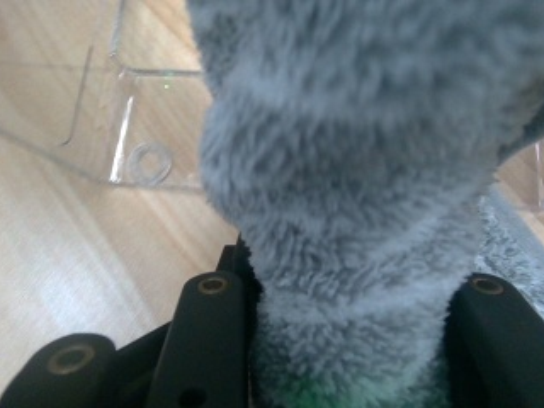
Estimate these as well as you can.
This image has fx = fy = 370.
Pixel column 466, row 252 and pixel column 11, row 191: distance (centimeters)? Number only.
15.1
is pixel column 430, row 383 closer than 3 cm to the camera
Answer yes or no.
no
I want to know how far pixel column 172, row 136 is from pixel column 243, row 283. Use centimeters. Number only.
8.1
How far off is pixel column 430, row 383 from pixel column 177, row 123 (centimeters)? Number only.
11.7
